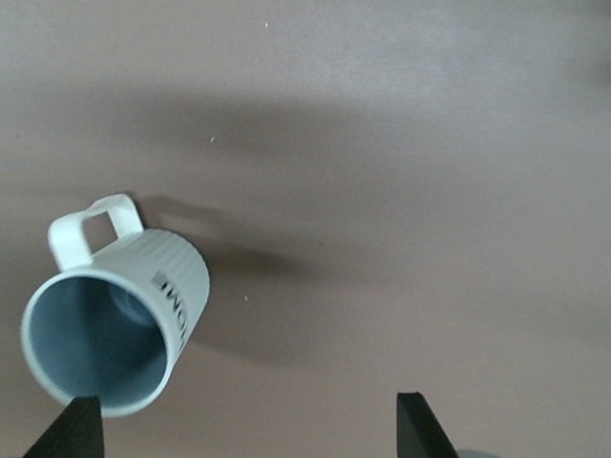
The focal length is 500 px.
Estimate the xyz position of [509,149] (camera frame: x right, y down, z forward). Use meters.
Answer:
(0.123, -0.048, 0.306)

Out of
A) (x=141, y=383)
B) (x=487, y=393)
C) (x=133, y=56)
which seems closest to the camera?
(x=141, y=383)

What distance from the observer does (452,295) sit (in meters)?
0.332

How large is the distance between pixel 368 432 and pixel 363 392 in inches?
1.29

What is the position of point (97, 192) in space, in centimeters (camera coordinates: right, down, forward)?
(-14.1, -2.5, 33.2)

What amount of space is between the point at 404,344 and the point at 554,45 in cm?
20.6

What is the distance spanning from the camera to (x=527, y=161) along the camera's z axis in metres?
0.307

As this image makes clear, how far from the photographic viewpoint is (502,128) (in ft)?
0.994

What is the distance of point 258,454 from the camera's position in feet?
1.232

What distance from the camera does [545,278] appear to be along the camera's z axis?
325mm

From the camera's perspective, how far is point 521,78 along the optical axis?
29.5cm

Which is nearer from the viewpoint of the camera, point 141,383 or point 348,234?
point 141,383

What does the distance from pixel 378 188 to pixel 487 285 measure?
9.6cm

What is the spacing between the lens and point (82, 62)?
0.309 m

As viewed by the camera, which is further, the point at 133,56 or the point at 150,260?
the point at 133,56

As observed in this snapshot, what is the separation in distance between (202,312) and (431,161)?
177 mm

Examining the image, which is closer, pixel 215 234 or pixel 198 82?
pixel 198 82

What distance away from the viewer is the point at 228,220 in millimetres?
331

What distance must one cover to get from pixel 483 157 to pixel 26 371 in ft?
1.184

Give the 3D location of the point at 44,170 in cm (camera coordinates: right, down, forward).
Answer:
(-17.7, -4.0, 33.0)

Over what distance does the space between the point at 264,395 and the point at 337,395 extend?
0.052m

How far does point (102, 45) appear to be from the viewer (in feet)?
1.003

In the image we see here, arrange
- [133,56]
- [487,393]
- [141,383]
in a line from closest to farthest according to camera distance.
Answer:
1. [141,383]
2. [133,56]
3. [487,393]
